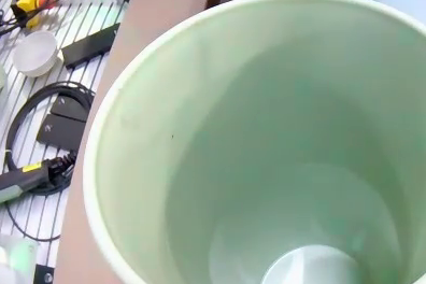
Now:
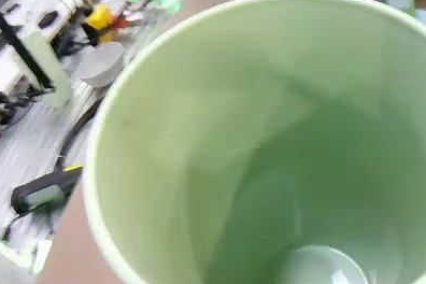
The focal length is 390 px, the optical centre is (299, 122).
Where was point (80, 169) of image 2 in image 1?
[38, 171]
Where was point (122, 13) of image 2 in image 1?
out of view
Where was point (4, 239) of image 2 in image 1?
out of view
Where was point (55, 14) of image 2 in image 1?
out of view
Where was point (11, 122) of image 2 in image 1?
out of view
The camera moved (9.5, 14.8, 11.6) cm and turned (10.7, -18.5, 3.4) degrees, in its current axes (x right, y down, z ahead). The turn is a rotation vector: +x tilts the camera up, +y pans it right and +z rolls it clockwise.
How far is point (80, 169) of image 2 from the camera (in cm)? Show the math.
Match in image 1: (38, 171)
Lens distortion: too large to triangulate
Depth by eye ≈ 53.2 cm
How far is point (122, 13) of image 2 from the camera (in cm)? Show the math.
Match in image 1: out of view, so can't triangulate
Depth by eye ≈ 83.4 cm
